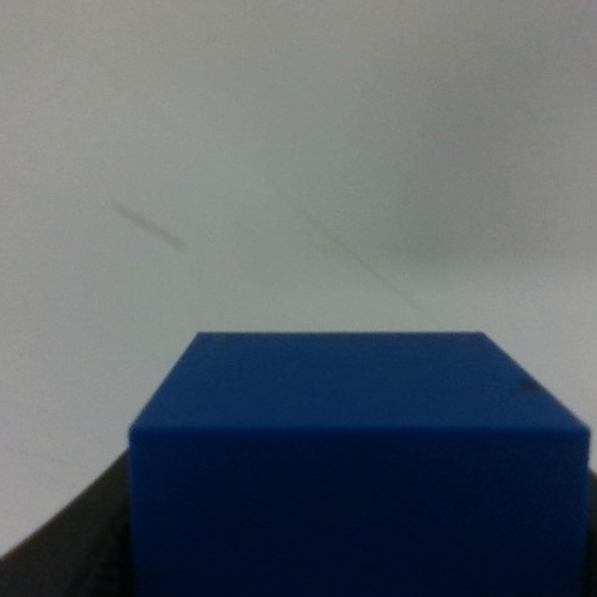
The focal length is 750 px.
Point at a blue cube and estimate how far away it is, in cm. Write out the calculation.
Location: (360, 461)
Edges: (131, 465), (586, 465)
Size in pixels = 586 − 131 = 455 px
Real size ≈ 5.9 cm
Depth = focal length × real size ÷ size in pixels = 750 × 5.9 ÷ 455 = 9.7 cm
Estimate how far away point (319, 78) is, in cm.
21.7
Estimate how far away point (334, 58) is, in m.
0.216
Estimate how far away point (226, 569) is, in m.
0.094
